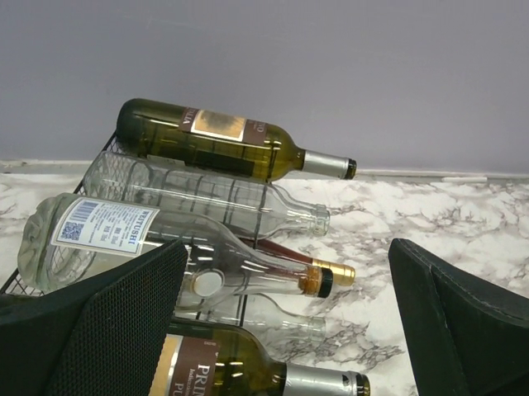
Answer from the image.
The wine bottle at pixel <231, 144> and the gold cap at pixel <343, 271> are 224 mm apart.
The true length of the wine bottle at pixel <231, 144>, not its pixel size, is 294 mm.
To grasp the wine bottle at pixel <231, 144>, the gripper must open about 70 mm.
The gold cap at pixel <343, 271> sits 488 mm from the camera.
